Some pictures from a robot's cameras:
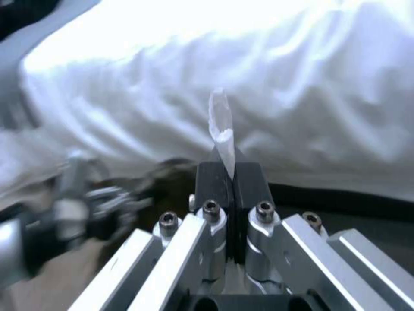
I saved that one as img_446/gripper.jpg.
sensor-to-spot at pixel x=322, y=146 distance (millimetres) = 304
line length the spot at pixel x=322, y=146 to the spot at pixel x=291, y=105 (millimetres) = 64
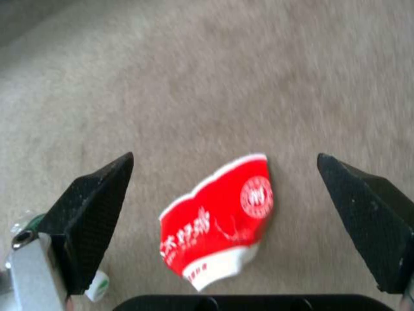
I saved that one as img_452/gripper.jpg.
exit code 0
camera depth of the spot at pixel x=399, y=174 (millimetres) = 220
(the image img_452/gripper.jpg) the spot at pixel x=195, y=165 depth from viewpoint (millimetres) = 306
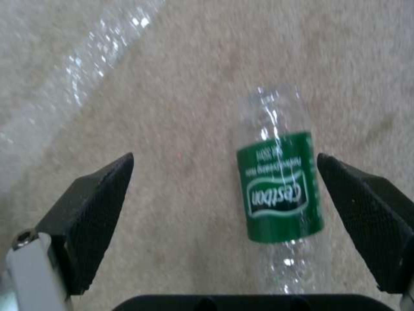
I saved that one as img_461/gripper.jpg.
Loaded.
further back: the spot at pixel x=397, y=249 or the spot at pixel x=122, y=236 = spot at pixel x=122, y=236
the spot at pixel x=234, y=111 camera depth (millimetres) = 205
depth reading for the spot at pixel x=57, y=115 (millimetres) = 223
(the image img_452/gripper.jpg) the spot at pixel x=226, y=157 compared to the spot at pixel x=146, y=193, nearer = spot at pixel x=226, y=157
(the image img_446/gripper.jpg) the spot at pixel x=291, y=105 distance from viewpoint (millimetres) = 304
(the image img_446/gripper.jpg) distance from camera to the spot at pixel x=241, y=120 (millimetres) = 352
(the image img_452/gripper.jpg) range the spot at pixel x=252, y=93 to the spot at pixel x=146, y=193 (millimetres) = 198
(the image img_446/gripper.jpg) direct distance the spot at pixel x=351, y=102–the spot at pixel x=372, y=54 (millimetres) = 45
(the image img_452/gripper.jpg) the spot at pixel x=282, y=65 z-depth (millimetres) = 270
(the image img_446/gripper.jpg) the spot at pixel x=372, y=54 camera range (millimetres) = 249
